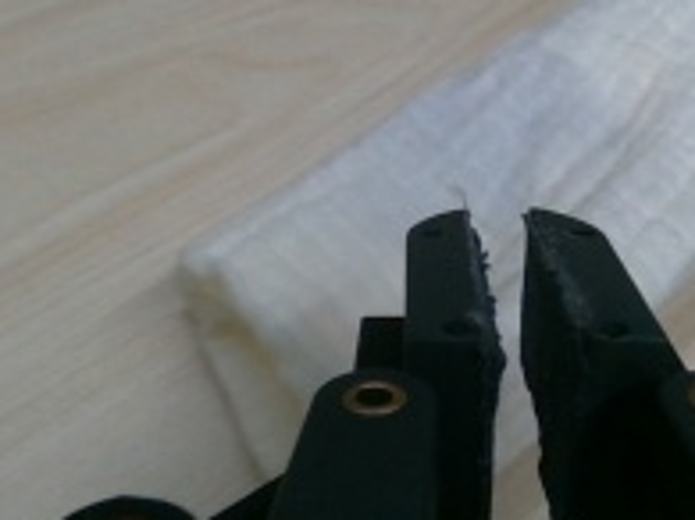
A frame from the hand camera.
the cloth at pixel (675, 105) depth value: 19.1 cm
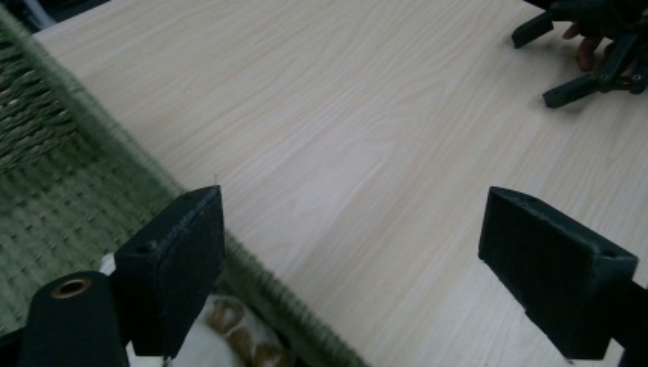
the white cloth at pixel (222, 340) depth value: 16.9 cm
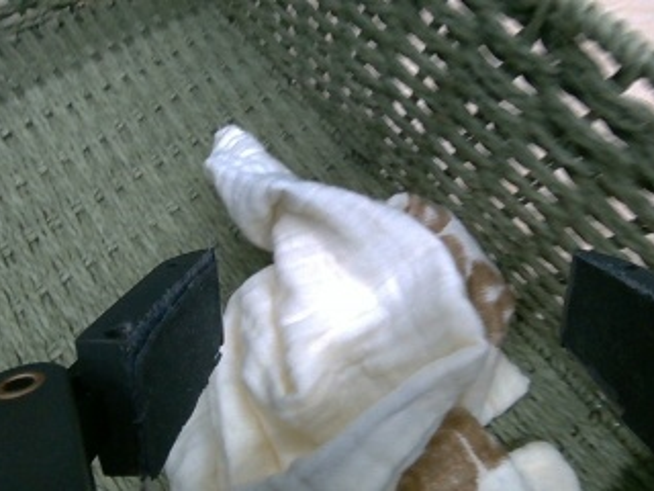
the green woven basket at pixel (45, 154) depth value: 21.6 cm
